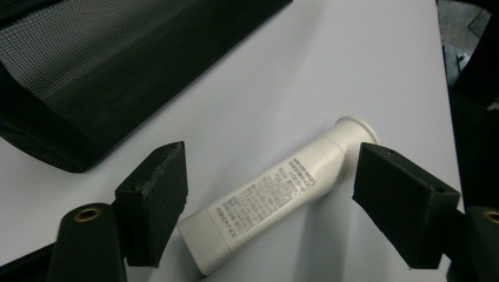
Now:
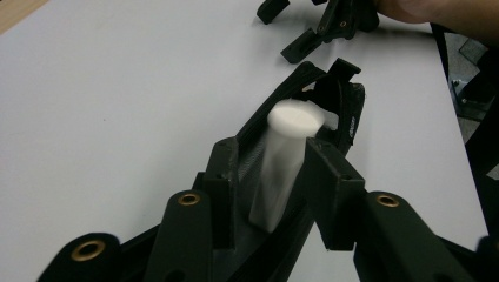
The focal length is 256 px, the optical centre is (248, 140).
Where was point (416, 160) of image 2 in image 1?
[376, 25]
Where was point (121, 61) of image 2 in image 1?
out of view
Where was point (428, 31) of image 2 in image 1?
out of view
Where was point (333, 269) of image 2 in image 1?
[251, 106]
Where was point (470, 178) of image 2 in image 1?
[437, 45]
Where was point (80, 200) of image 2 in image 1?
out of view
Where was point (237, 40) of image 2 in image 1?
out of view
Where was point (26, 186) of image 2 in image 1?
out of view
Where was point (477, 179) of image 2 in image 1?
[458, 100]
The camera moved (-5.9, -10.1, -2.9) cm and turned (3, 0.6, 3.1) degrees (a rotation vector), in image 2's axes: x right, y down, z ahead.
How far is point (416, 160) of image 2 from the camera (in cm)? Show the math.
In image 1: (376, 25)
Lens distortion: small
Corrected for the turn = (376, 25) rotated by (-3, -0.6, -3.1) degrees = (364, 35)
Disparity in y = 35 − 160 = -125 px
Pixels from centre = 35 − 140 = -105 px
Depth = (focal length × move down − pixels from centre × move ahead) / disparity = (256 × (-10.1) − (-105) × (-2.9)) / (-125) = (-2585.6 − 304.5) / (-125) = -2890.1 / (-125) = 23.1 cm
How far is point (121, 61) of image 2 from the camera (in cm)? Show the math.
In image 1: out of view, so can't triangulate
Estimated depth ≈ 28.4 cm
